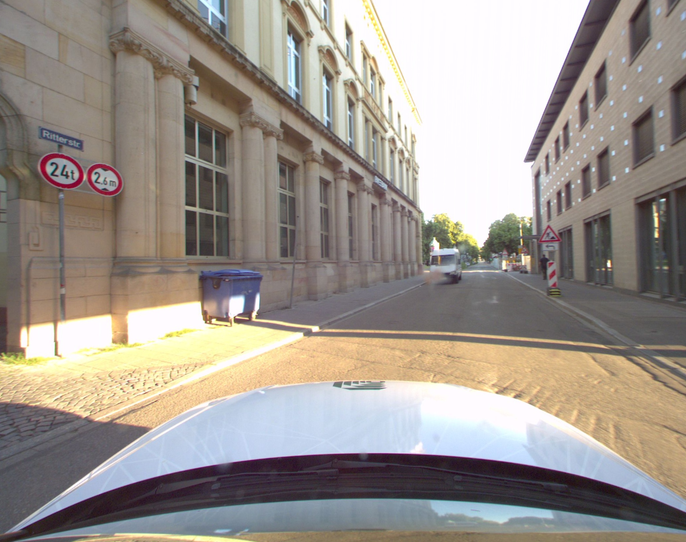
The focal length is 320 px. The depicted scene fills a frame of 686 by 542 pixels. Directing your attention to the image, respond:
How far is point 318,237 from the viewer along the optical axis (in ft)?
43.5

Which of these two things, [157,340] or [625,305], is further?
[625,305]

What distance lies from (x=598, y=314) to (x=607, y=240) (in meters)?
8.21

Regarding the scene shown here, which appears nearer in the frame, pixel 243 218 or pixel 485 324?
pixel 485 324

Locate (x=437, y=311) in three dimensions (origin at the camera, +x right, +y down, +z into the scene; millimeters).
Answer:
(2902, 1227, 9750)

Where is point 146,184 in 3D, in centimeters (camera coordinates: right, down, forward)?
(-396, -174, 654)

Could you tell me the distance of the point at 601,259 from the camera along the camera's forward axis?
1408 centimetres

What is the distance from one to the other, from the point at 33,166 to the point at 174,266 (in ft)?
8.94

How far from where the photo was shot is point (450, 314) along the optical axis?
9162 millimetres

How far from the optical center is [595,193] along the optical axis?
14408mm

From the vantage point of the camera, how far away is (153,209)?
668 centimetres

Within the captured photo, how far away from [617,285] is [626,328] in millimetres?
7723

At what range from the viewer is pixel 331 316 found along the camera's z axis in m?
9.46

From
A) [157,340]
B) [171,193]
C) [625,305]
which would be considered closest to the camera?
[157,340]

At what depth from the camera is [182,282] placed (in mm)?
7199

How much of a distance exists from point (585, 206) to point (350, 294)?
13.0 meters

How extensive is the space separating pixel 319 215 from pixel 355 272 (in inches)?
207

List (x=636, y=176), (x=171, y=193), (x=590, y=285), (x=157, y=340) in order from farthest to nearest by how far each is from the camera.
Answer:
1. (x=590, y=285)
2. (x=636, y=176)
3. (x=171, y=193)
4. (x=157, y=340)

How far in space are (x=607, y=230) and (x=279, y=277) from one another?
14.5 meters

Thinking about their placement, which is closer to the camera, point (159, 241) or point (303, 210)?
point (159, 241)

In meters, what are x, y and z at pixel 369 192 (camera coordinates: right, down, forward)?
(1.58, -4.67, 19.02)

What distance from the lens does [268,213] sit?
1038 cm

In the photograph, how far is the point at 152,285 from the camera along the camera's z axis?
6.55 metres
